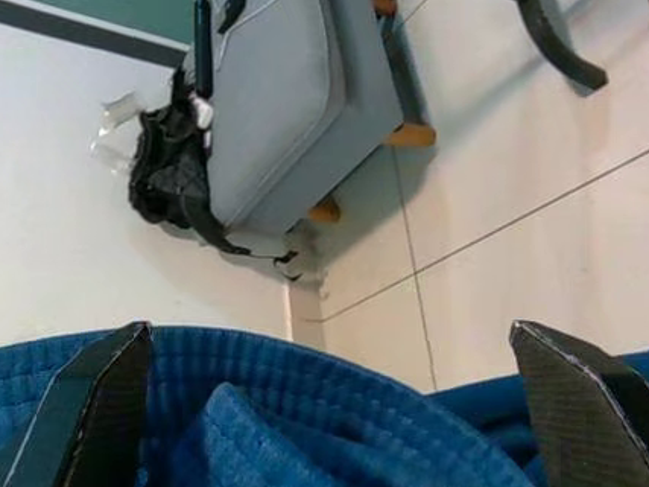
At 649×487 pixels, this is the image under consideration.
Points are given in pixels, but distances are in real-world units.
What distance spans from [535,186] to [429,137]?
235 millimetres

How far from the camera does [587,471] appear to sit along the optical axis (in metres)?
0.088

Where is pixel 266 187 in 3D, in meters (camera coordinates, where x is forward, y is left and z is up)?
(1.086, 0.104, 0.099)

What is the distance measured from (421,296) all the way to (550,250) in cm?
26.5

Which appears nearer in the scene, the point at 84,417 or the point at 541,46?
the point at 84,417

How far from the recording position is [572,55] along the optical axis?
2.929 feet

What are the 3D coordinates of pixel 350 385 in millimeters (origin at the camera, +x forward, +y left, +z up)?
(126, -5, -29)

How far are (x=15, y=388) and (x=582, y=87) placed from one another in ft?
3.176

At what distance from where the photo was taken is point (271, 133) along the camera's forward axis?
1002mm

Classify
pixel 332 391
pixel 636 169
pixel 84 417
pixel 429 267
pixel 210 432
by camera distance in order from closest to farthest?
pixel 84 417 < pixel 210 432 < pixel 332 391 < pixel 636 169 < pixel 429 267

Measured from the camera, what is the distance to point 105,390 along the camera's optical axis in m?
0.083

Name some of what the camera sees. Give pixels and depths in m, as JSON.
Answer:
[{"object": "thick waistband", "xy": [326, 481], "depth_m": 0.088}]

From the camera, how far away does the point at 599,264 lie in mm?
890

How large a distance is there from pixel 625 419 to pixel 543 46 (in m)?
0.905

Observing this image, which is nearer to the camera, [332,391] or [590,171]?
[332,391]

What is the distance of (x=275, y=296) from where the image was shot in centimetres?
135.8

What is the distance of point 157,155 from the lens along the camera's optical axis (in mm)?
1190

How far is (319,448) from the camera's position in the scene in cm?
9.7
